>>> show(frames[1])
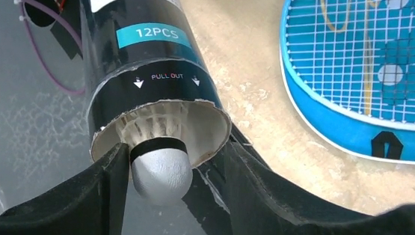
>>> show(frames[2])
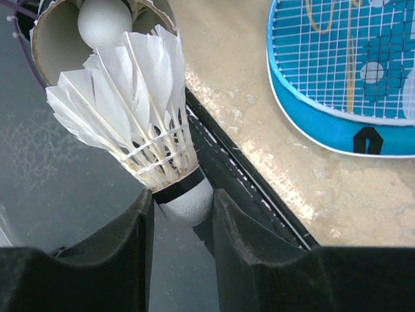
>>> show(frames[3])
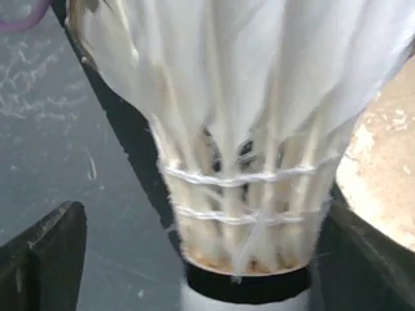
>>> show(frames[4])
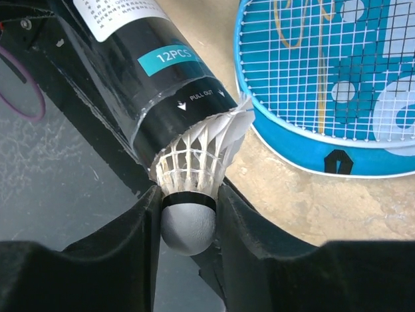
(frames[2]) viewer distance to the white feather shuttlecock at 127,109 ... 11.4 cm
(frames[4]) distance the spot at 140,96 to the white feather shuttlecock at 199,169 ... 5.0 cm
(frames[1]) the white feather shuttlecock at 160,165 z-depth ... 13.2 cm
